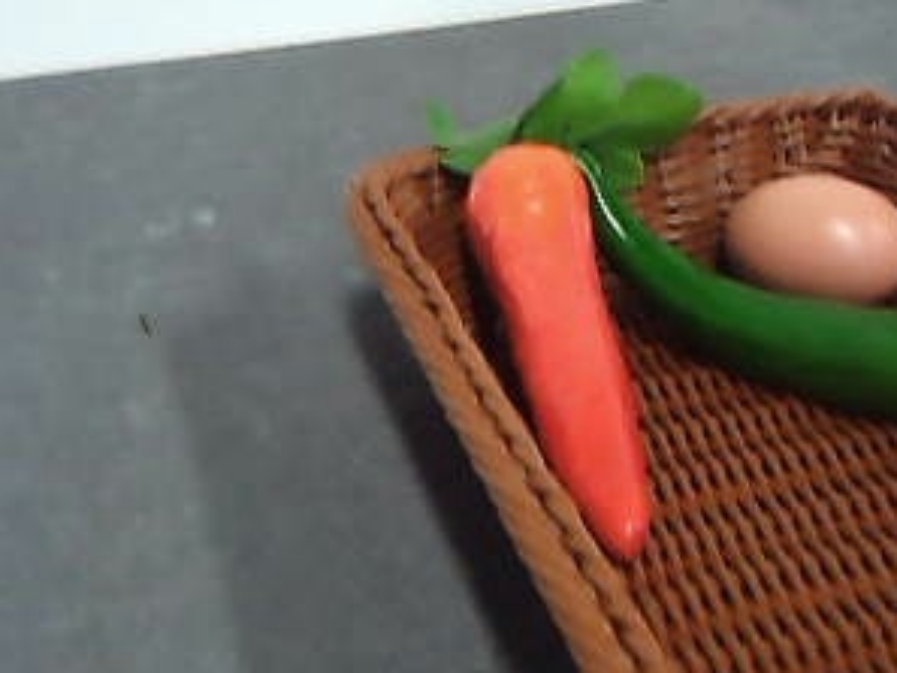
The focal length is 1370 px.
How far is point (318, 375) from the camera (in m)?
0.451
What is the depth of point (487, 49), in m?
0.721
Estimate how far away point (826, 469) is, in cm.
37.4
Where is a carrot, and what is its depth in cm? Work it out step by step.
Pixel: (563, 333)
Edge pixels: (514, 364), (620, 340)
Size in pixels = √((620 - 514)² + (364 - 340)²) = 109 px
True size ≈ 3.0 cm
Distance from the camera = focal length · true size / size in pixels = 1370 · 3.0 / 109 = 37.7 cm
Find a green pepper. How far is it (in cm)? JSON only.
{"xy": [835, 348], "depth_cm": 38.2}
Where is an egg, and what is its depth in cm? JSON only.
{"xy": [823, 236], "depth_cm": 42.1}
